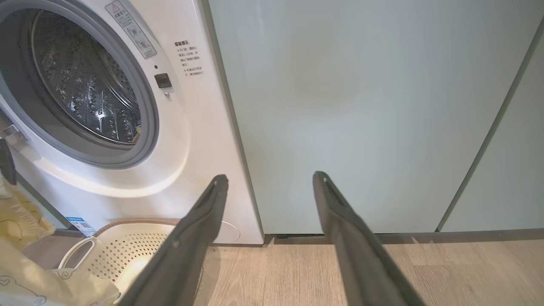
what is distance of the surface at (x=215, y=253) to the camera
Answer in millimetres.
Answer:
606 mm from the camera.
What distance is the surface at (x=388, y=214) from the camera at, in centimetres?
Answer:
It's roughly 46.7 cm from the lens.
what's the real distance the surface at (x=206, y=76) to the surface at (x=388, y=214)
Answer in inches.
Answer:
Just about 18.5 in.
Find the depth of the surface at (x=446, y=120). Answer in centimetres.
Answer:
32.3 cm, roughly.
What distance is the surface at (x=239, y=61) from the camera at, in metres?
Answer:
That's 0.293 m.
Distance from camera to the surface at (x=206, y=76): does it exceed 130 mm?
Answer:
yes
